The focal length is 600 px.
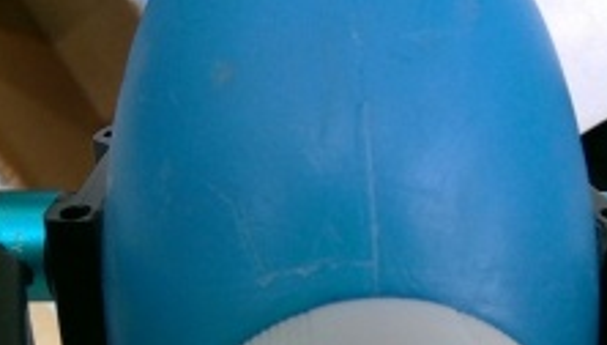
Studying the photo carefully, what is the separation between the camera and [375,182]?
0.068 m

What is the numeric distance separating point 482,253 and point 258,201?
0.026 m

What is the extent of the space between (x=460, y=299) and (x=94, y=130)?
35.3 cm

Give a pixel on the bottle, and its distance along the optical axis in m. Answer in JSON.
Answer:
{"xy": [343, 135], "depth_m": 0.069}

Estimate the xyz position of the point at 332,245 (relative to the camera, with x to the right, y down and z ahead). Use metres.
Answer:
(0.003, 0.008, 0.066)

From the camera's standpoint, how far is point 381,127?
69 millimetres

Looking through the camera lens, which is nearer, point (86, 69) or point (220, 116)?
point (220, 116)

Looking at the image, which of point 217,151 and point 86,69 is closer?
point 217,151

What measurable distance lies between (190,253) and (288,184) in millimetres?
14

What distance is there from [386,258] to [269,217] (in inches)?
0.54

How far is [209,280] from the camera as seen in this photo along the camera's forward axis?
0.068 metres

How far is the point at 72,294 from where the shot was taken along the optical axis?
85 millimetres

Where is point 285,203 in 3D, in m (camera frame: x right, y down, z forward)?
(-0.002, 0.004, 0.068)

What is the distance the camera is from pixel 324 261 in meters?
0.066

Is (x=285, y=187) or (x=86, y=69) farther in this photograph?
(x=86, y=69)

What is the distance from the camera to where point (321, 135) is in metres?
0.069

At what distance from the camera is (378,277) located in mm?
66

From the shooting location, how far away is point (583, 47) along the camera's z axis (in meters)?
0.425
